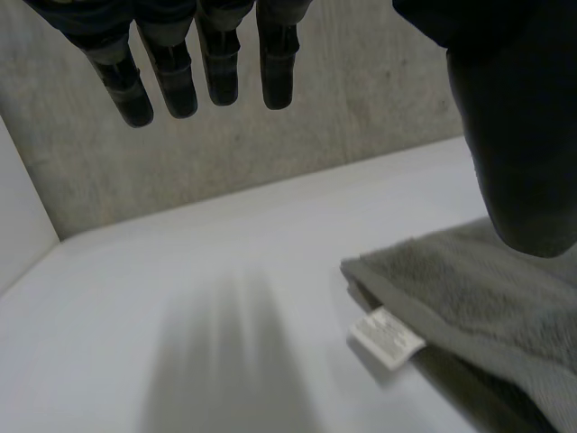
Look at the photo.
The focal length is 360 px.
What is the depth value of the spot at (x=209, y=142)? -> 25.5 in
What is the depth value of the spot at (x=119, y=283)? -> 15.6 in
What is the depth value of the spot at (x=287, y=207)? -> 20.7 in
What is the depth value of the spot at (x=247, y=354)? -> 9.6 in
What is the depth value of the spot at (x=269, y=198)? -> 23.5 in
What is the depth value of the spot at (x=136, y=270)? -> 16.7 in
